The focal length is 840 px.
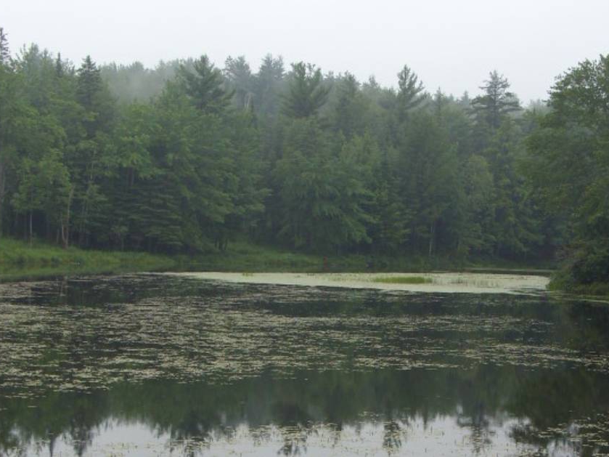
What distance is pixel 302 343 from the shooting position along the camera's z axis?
2446cm

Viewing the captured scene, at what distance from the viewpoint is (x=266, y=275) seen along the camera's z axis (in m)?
58.7

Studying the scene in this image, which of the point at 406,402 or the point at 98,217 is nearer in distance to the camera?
the point at 406,402

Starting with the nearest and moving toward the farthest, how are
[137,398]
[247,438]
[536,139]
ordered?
[247,438] < [137,398] < [536,139]

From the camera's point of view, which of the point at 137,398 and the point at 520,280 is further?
the point at 520,280

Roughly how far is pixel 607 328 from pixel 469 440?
18457 mm

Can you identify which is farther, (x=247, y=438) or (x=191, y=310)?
(x=191, y=310)

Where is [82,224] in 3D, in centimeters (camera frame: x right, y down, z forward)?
(-2049, -33, 7858)

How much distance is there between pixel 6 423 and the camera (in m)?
14.5

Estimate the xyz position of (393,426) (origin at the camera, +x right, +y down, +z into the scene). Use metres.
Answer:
(1.62, 3.58, 15.12)

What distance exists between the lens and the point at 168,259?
78.8 metres

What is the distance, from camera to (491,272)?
78824 mm

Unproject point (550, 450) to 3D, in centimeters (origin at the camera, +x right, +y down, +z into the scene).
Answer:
(404, 363, 1356)

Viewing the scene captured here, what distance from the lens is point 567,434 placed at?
47.7 feet

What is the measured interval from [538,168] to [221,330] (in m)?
32.6

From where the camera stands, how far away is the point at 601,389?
1856 centimetres

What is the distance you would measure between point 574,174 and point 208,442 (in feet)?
139

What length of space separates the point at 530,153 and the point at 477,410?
41.0 m

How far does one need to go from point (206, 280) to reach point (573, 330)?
27.2 m

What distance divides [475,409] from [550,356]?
296 inches

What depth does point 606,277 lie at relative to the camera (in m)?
49.8

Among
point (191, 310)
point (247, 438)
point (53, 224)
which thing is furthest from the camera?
point (53, 224)

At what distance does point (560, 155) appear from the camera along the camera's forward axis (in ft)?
169
